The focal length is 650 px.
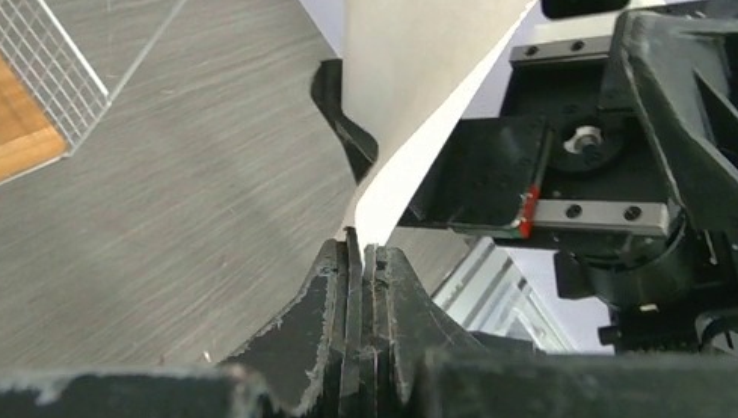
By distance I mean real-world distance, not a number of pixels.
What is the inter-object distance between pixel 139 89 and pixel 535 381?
1.795 feet

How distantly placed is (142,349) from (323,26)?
1.488 ft

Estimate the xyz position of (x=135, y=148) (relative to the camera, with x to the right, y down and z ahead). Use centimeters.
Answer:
(-18.2, -4.7, 50.6)

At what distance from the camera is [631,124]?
0.235 m

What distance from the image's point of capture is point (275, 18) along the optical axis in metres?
0.694

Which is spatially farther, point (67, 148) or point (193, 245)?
point (193, 245)

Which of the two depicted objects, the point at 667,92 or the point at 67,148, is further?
the point at 67,148

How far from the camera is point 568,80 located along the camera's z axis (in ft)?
0.864

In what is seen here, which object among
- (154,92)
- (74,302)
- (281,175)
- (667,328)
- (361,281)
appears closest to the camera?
(361,281)

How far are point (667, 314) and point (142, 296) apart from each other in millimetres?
336

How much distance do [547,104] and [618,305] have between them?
11.5cm

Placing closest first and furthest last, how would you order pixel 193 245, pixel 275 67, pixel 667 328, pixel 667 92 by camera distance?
1. pixel 667 92
2. pixel 667 328
3. pixel 193 245
4. pixel 275 67

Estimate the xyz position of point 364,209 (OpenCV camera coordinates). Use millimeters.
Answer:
(-1, 0, 134)

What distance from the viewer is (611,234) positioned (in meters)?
0.225

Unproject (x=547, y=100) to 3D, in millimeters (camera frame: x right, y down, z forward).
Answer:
(72, -44, 261)

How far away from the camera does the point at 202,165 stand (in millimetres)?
545

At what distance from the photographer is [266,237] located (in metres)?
0.558

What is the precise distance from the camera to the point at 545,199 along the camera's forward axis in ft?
0.777

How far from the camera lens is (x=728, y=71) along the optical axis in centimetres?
19.6

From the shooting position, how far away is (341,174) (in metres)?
0.659

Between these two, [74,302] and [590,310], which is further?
[590,310]
